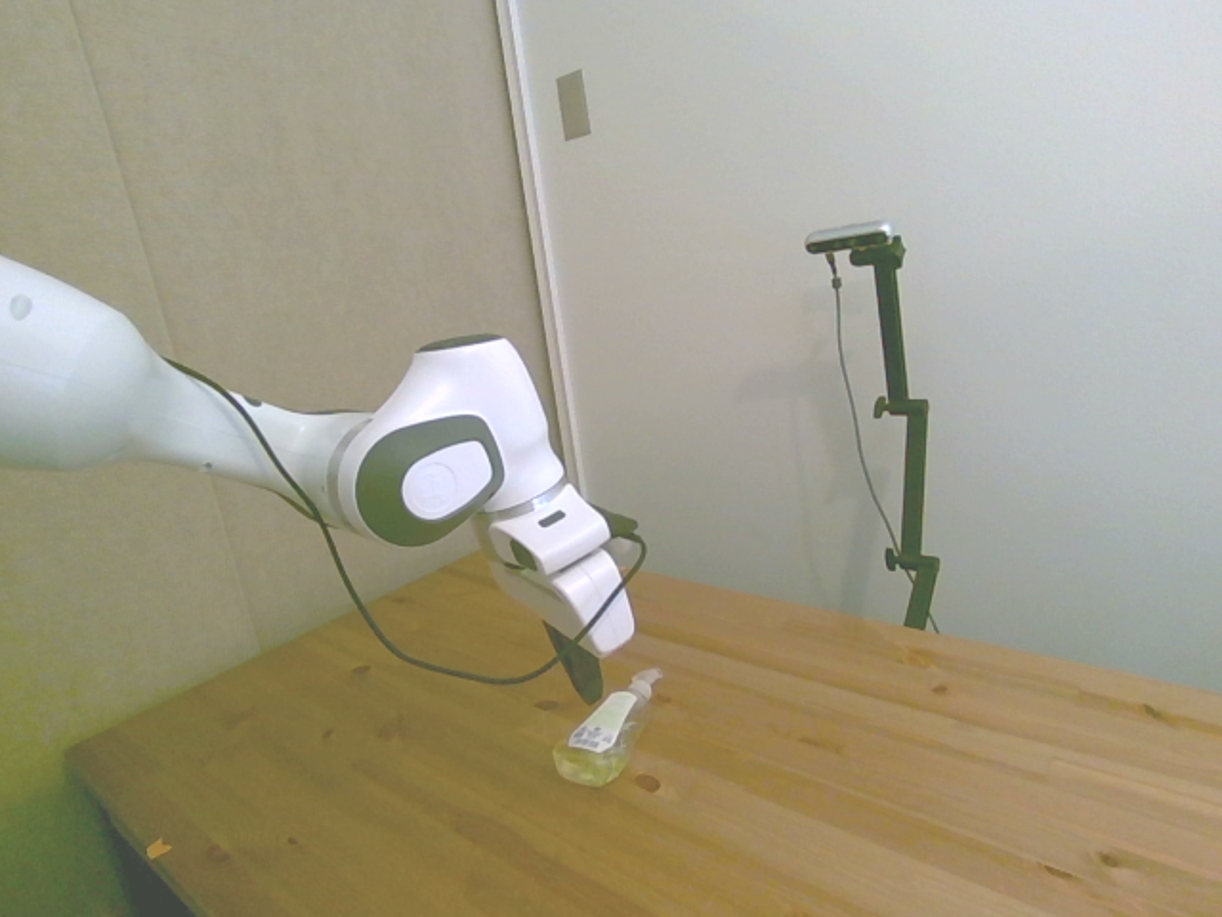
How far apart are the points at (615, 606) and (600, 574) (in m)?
0.028
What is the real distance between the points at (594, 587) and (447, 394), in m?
0.178
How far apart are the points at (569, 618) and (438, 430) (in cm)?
18.5
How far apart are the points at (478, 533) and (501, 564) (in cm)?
9.1
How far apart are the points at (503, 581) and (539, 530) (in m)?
0.159
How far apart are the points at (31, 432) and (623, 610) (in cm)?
38.1
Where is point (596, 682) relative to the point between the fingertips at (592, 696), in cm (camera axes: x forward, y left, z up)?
-1.3, -0.4, 1.6
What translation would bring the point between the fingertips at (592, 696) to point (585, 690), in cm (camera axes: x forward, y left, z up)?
-1.9, 0.6, 1.1
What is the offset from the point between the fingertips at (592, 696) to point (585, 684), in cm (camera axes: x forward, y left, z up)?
-2.1, 0.6, 1.7
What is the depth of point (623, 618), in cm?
57.5
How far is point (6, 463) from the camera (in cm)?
38.4
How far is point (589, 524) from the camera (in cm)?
57.0
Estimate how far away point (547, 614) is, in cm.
63.9
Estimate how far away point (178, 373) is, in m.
0.503
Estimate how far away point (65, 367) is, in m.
0.373
